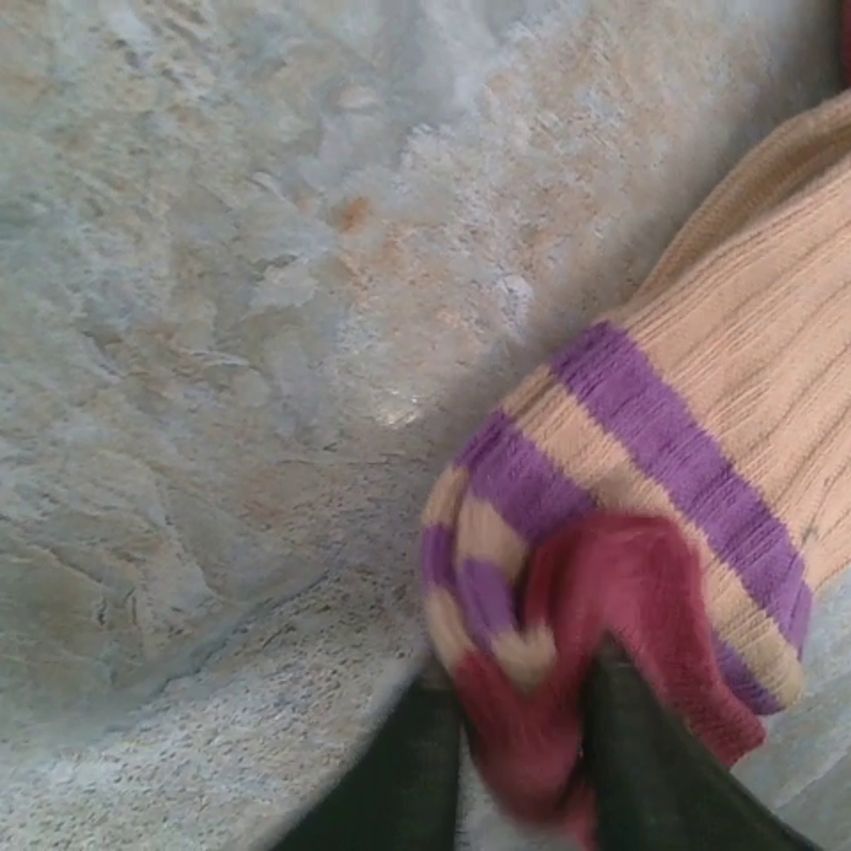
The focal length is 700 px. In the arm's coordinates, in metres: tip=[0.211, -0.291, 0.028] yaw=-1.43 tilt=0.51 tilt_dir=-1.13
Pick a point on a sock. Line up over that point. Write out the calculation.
Sock: at (780, 399)
Spot straight below the gripper: (527, 668)
Gap right in the picture ≈ 0.058 m
Gap up in the picture ≈ 0.026 m
Picture right, in the arm's axes = (cos(yaw), sin(yaw)) = (cos(-1.43), sin(-1.43)) = (0.140, -0.990)
Picture up, in the arm's axes = (-sin(yaw), cos(yaw)) = (0.990, 0.140)
Move = gap right × picture right + gap up × picture up = 0.058 × (0.140, -0.990) + 0.026 × (0.990, 0.140) = (0.034, -0.054) m
Target = tip + move = (0.211, -0.291) + (0.034, -0.054) = (0.245, -0.345) m
Distance to move = √(0.034² + (-0.054)²) = 0.064 m
Lined up already (within 0.02 m)? 0.064 ≥ 0.02, so no
